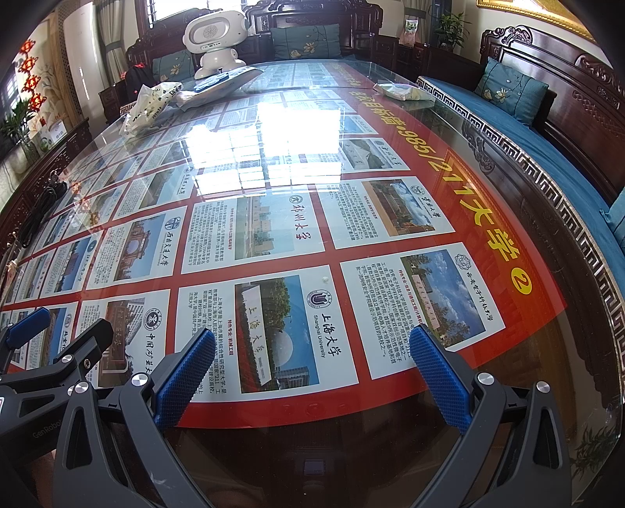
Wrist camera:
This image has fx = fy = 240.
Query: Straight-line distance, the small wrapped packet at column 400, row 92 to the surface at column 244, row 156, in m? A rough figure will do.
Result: 0.35
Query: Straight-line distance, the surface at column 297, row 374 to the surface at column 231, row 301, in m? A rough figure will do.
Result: 0.06
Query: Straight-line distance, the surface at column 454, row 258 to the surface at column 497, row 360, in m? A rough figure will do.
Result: 0.08
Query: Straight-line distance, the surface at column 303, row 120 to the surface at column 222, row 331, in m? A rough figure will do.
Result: 0.28
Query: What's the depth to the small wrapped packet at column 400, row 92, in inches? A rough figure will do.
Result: 14
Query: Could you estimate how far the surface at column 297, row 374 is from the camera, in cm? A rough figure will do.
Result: 11
